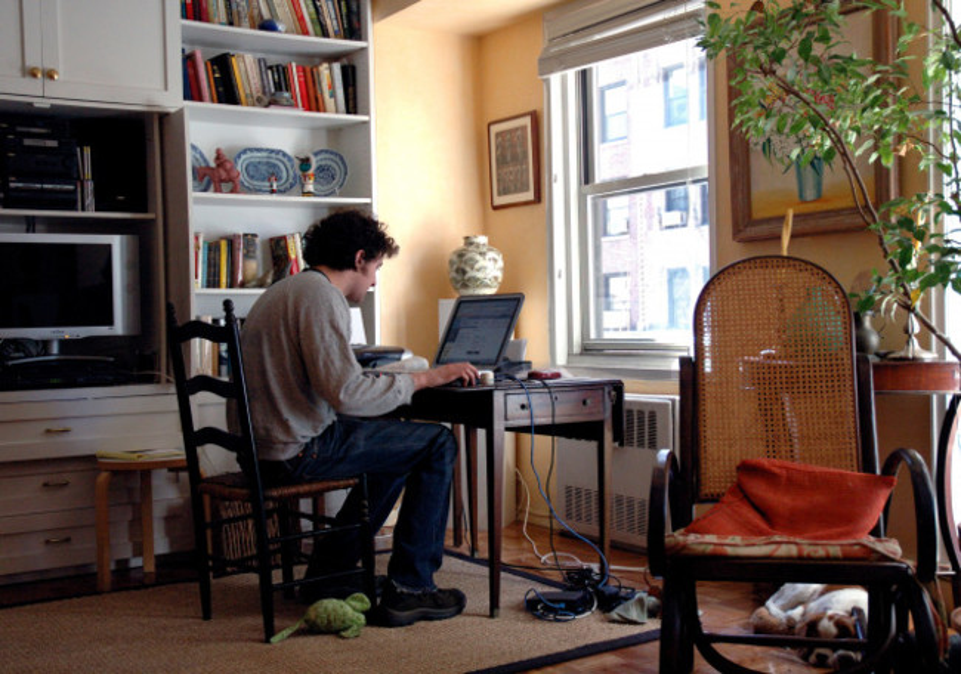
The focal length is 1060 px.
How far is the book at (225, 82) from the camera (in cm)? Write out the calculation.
Edges: (220, 54), (230, 104)
Actual size ≈ 21.0 cm
Size in the image = √((230 - 220)² + (104 - 54)²) = 51 px
Distance from the camera = focal length × actual size / size in the image = 1060 × 21.0 / 51 = 436.5 cm
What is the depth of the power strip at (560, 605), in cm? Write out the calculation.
Edges: (524, 605), (596, 605)
Actual size ≈ 21.8 cm
Size in the image = 596 - 524 = 72 px
Distance from the camera = focal length × actual size / size in the image = 1060 × 21.8 / 72 = 320.9 cm
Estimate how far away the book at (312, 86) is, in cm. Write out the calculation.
Edges: (310, 67), (314, 111)
Actual size ≈ 19.0 cm
Size in the image = √((314 - 310)² + (111 - 67)²) = 44 px
Distance from the camera = focal length × actual size / size in the image = 1060 × 19.0 / 44 = 457.7 cm
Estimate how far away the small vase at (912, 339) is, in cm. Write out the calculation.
Edges: (887, 356), (937, 356)
Actual size ≈ 14.2 cm
Size in the image = 937 - 887 = 50 px
Distance from the camera = focal length × actual size / size in the image = 1060 × 14.2 / 50 = 301.0 cm
